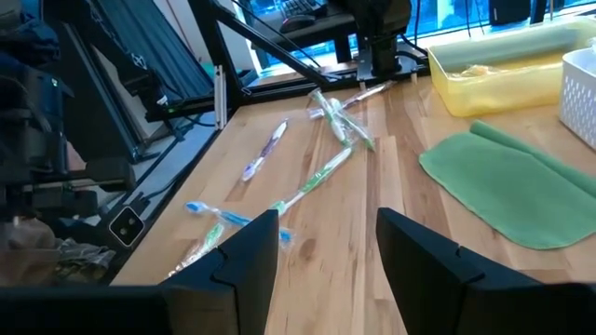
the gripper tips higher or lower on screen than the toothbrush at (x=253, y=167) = lower
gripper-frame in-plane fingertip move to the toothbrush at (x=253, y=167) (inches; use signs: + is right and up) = -3.7, -4.7
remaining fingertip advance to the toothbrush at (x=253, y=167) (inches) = 14.5
